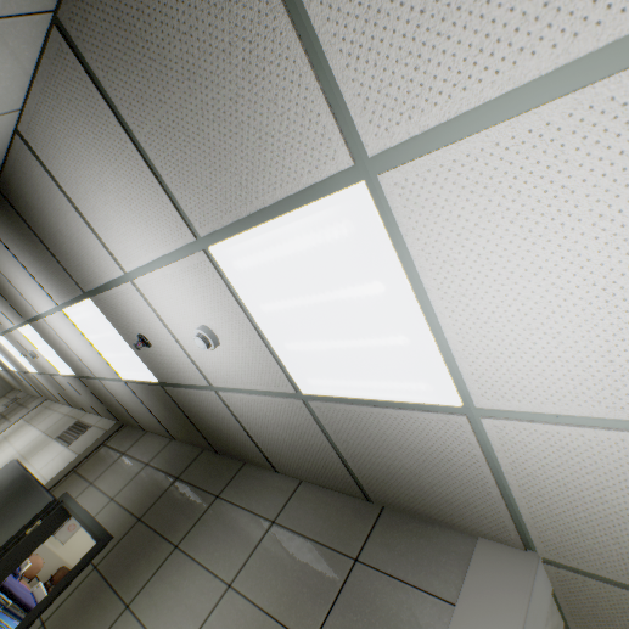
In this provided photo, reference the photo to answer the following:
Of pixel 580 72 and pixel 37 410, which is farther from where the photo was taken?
pixel 37 410

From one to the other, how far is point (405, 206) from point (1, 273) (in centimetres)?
517

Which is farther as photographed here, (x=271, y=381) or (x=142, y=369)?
(x=142, y=369)

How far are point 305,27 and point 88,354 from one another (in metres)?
4.58

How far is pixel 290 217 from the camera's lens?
4.80 ft

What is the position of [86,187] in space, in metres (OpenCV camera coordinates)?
(-1.26, -0.70, 2.21)

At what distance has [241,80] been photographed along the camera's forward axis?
4.08 feet

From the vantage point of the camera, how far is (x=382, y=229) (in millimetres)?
1262

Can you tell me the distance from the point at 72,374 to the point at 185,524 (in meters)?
3.75

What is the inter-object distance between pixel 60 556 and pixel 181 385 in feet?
34.8

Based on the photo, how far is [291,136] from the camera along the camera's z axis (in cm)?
126

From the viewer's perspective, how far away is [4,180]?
112 inches

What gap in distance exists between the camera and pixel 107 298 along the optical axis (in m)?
3.09

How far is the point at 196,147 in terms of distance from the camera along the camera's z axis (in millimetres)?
1530

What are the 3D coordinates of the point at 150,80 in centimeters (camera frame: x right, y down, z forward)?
(-60, -85, 146)

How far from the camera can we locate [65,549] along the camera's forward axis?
10.3 m

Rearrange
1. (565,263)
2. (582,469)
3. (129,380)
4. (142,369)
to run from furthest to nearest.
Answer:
(129,380) > (142,369) > (582,469) > (565,263)

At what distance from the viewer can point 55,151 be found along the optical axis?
217 centimetres

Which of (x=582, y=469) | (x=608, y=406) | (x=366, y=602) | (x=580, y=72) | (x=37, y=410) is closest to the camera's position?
(x=580, y=72)

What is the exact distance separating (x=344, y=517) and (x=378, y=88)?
2.53 metres

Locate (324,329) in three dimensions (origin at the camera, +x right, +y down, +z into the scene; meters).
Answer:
(0.04, 0.07, 1.74)

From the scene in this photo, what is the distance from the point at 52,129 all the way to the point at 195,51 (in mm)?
1234
